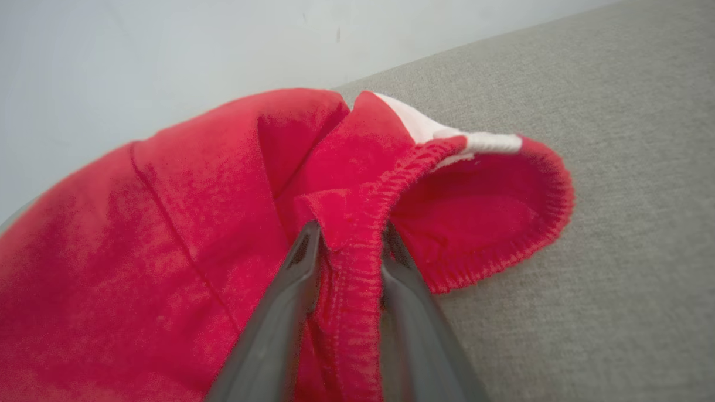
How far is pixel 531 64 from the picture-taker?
19.1cm

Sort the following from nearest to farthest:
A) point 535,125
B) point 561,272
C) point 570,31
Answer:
1. point 561,272
2. point 535,125
3. point 570,31

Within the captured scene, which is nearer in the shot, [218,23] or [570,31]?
[570,31]

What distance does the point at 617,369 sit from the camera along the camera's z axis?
0.078 meters

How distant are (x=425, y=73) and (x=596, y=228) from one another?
0.595 ft

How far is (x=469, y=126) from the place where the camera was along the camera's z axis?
0.167 m

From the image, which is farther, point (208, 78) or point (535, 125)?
point (208, 78)

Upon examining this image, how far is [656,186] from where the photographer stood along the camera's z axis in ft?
0.350

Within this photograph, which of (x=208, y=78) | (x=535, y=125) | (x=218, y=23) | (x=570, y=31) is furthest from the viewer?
(x=208, y=78)

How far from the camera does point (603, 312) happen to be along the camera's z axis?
8.8 cm

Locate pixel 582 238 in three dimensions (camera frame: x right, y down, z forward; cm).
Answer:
(8.5, 1.4, 10.5)

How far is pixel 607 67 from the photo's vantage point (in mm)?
161

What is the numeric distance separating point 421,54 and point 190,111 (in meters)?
0.373

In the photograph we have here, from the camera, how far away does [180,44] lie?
406 millimetres

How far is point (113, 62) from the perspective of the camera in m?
0.425

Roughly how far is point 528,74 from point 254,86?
38.5cm

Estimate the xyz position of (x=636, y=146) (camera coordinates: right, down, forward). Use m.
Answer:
(0.122, -0.024, 0.121)

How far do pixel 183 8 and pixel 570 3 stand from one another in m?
0.486

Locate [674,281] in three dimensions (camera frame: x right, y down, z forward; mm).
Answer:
(103, 26, 86)

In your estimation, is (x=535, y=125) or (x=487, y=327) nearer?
(x=487, y=327)

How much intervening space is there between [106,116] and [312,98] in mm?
543

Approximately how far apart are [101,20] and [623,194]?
22.91 inches

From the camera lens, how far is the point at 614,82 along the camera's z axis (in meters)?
0.151
